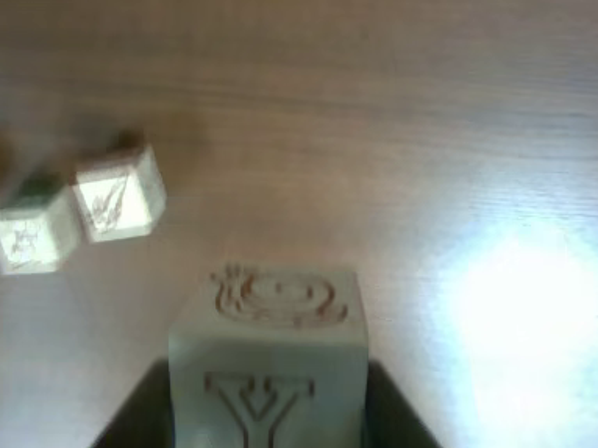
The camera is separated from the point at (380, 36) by 22.2 cm.
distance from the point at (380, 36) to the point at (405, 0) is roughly 1.7 cm
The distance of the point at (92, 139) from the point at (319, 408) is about 21.4 cm.
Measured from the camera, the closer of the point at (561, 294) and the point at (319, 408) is the point at (319, 408).
